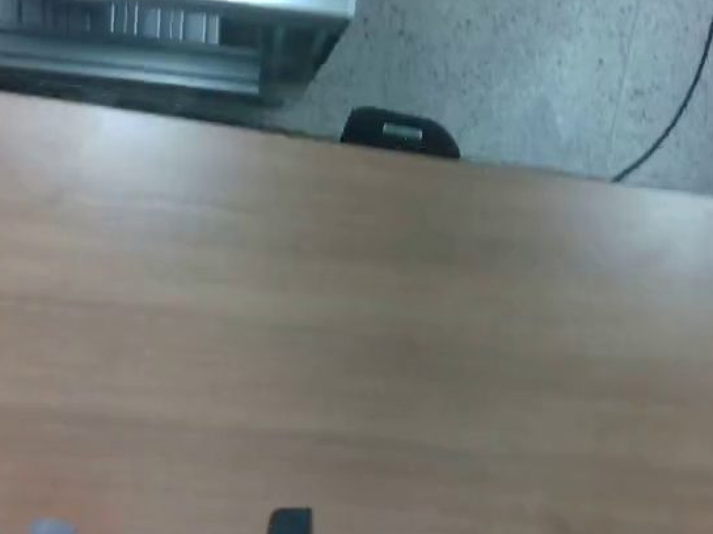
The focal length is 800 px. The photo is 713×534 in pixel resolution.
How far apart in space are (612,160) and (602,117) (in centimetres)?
8.2

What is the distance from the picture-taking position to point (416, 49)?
1.386m

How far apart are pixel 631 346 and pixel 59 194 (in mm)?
434

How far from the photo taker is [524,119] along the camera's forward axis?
1.430 metres

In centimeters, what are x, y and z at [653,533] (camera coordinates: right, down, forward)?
(23.6, 21.2, 64.1)

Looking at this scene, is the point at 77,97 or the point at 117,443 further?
the point at 77,97

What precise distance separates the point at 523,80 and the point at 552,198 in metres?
0.884

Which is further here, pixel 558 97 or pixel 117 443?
pixel 558 97

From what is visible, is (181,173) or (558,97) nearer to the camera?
(181,173)

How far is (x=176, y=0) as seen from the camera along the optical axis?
1.662 feet

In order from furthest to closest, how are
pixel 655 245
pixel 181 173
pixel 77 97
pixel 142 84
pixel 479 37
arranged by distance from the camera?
pixel 479 37 > pixel 77 97 > pixel 142 84 > pixel 655 245 > pixel 181 173

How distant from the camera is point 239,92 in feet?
3.820

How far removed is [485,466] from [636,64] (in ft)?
3.486

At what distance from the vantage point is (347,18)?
522 mm

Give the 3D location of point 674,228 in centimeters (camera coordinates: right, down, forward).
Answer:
(24.3, -3.0, 61.1)

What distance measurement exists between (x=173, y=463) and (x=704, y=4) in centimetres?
131.3

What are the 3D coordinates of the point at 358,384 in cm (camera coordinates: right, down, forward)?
(0.1, 8.7, 59.6)

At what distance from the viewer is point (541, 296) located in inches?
23.82

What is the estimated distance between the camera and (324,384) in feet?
1.944

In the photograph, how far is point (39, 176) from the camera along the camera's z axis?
0.550 metres

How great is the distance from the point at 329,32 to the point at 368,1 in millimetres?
853

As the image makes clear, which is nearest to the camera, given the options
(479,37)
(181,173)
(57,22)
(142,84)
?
(181,173)

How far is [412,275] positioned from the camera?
0.591 meters
